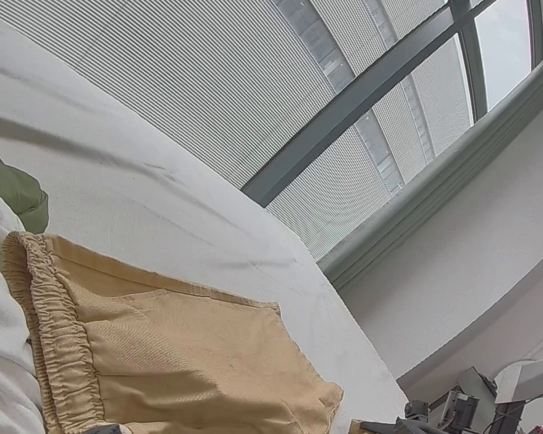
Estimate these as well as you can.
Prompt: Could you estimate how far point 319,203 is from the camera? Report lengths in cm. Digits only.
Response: 170.9

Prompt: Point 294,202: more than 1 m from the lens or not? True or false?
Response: True

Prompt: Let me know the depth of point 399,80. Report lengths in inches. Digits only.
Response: 55.0

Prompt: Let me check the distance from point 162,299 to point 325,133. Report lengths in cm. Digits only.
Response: 129.3

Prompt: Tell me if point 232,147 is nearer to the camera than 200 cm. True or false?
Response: True

